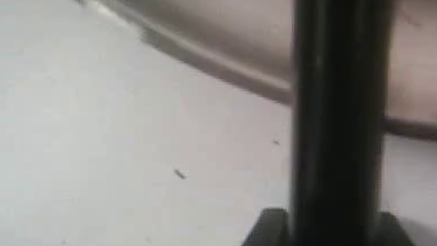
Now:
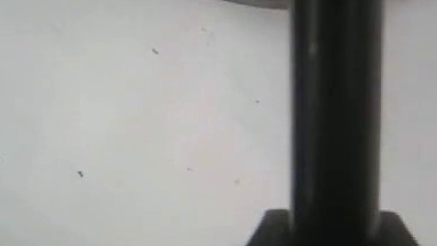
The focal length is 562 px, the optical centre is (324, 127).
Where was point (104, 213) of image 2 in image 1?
out of view
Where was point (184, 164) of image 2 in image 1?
out of view
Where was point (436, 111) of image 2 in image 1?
out of view
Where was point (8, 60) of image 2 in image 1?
out of view
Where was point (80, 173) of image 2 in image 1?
out of view
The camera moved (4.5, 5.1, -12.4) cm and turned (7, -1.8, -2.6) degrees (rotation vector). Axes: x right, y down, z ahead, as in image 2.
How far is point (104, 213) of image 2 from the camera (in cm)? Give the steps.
In image 1: out of view, so can't triangulate
Depth ~ 27.9 cm
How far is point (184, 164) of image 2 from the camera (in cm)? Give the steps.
In image 1: out of view, so can't triangulate
Depth ~ 25.9 cm
